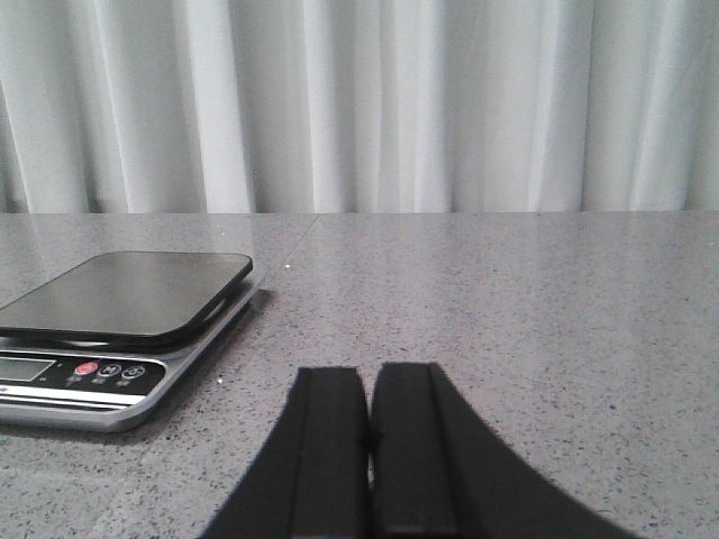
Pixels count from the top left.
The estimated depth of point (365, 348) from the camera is 384 mm.
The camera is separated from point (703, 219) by 650 mm.
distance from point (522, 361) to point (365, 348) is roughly 105 mm
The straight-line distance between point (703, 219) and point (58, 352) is 670 mm.
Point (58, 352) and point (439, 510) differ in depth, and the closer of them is point (439, 510).
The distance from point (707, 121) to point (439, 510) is 733 mm.
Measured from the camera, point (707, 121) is 654 mm away.
